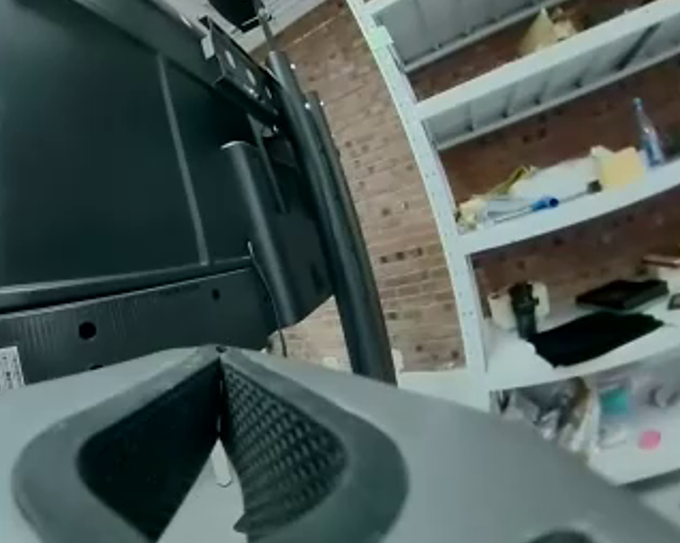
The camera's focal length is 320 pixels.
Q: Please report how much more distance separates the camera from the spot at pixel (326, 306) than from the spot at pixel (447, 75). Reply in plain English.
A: Around 1.6 feet deeper.
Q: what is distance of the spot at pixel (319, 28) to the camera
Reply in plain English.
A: That's 5.3 feet.
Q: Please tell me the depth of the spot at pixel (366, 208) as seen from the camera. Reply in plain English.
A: The spot at pixel (366, 208) sits about 5.7 feet away.
